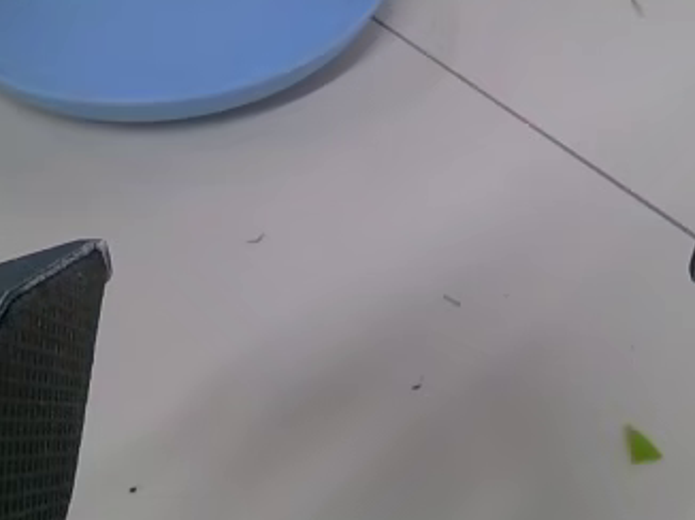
depth from camera for the surface at (308, 293)
A) 16 cm B) 27 cm
-> B
Estimate the distance between the camera and the surface at (487, 30).
A) 38 cm B) 65 cm
-> A
What distance is the surface at (237, 220) from the camera at?
A) 29 cm B) 7 cm C) 14 cm
-> A
Could you tell me how far apart the surface at (82, 346) and the surface at (237, 220) really are?
A) 20 cm B) 41 cm
-> A
